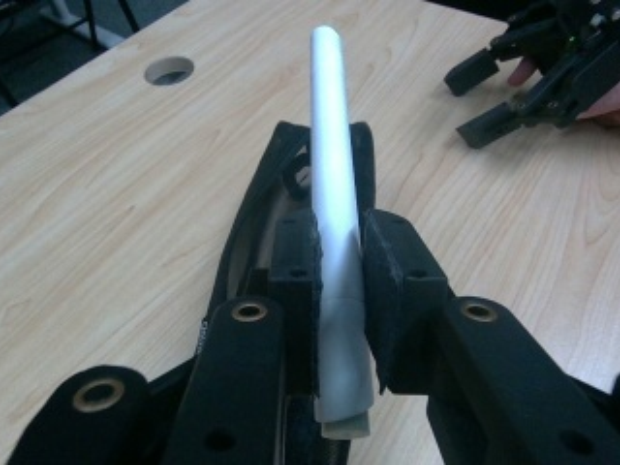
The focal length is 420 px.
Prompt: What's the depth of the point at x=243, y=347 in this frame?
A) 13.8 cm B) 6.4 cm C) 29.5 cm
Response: B

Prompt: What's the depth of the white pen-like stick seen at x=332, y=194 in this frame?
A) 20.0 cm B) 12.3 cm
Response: B

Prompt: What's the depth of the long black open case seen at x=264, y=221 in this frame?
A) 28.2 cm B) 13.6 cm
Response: A

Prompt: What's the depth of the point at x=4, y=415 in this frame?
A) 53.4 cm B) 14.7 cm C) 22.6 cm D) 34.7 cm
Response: C

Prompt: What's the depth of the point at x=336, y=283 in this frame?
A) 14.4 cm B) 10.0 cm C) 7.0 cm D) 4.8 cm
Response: B

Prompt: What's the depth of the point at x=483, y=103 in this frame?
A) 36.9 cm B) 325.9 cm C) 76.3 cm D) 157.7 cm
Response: A

